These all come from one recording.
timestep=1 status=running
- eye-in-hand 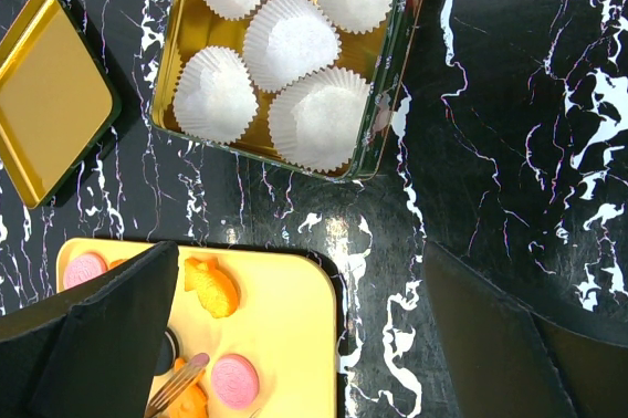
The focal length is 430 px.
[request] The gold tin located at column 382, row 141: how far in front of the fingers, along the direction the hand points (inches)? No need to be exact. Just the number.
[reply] 6
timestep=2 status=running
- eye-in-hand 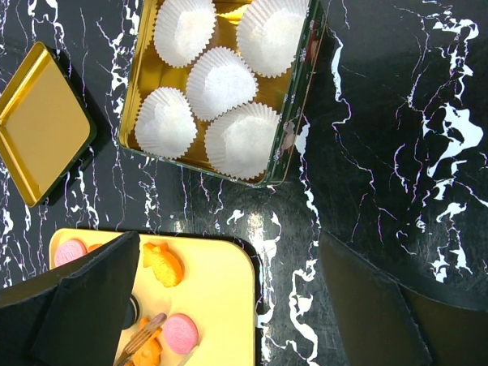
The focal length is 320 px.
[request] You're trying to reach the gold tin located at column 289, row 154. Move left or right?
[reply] right
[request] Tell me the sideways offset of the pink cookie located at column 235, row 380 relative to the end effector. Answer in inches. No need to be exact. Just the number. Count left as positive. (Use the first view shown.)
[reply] 2
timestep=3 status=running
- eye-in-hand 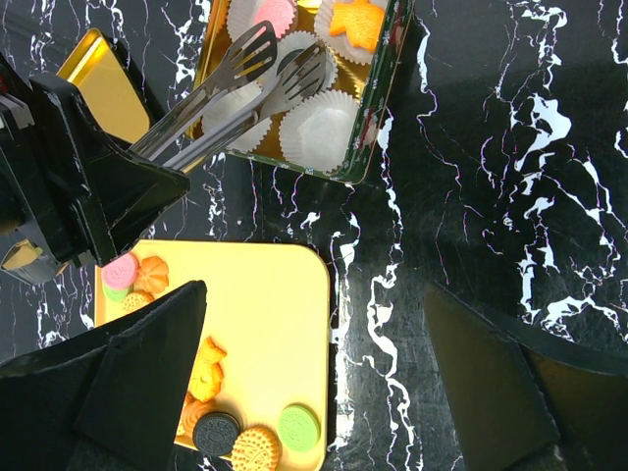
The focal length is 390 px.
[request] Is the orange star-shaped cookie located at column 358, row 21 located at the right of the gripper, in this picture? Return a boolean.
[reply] True
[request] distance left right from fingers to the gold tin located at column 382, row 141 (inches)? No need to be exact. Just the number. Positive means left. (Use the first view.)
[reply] -2
